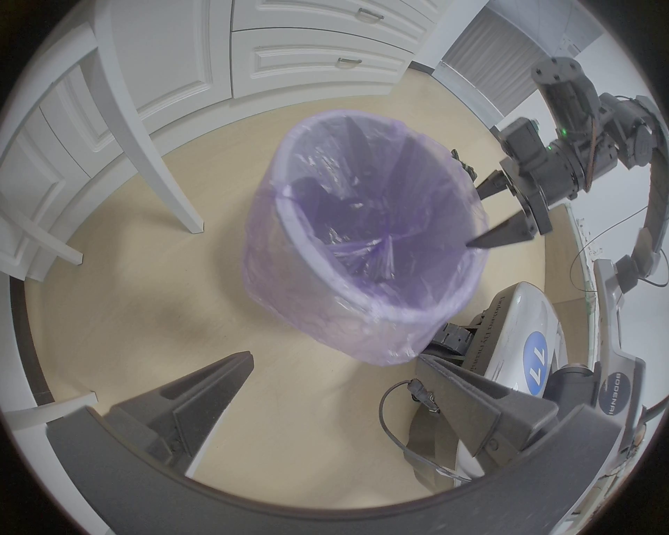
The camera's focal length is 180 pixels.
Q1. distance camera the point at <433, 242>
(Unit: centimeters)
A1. 21.3

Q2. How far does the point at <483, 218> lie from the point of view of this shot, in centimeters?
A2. 17.1

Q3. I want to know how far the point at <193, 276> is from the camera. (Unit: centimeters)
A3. 28.9

